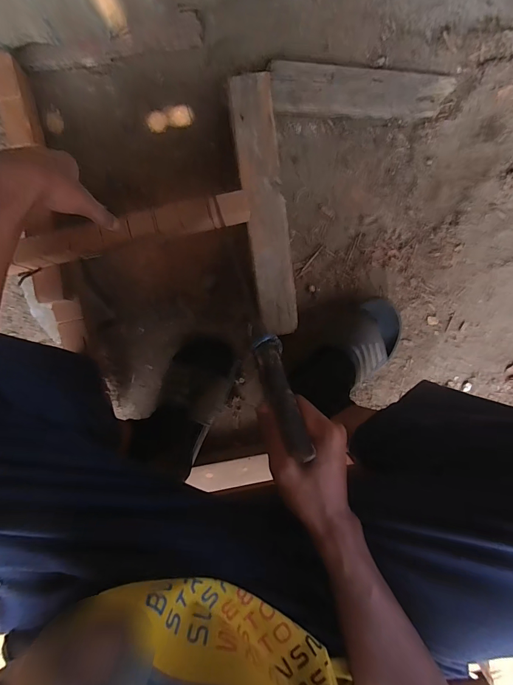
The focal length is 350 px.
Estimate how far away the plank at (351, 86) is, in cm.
56.8
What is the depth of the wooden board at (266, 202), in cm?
48.3
